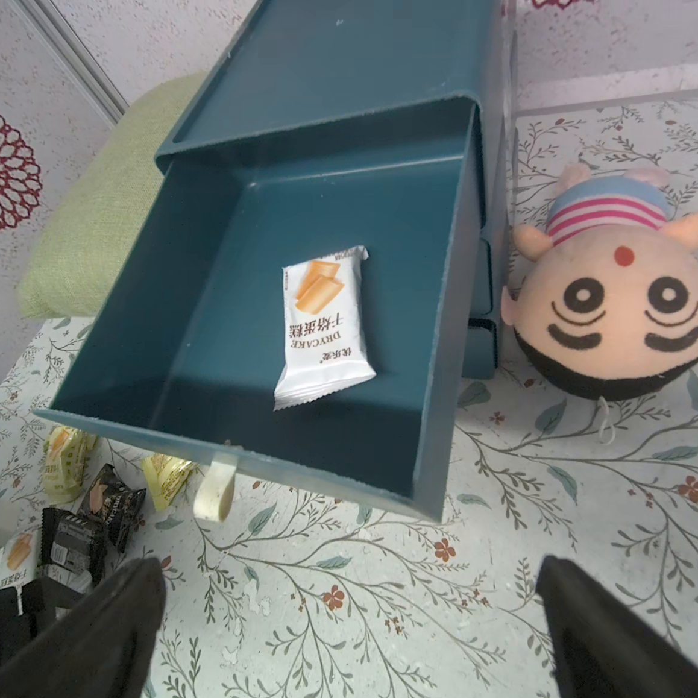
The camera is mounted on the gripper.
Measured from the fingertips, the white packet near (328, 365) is 5 inches away.
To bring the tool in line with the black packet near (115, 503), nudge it left.
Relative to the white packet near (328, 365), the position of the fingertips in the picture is lower.
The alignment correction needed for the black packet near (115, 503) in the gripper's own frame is 9 inches left and 8 inches down.
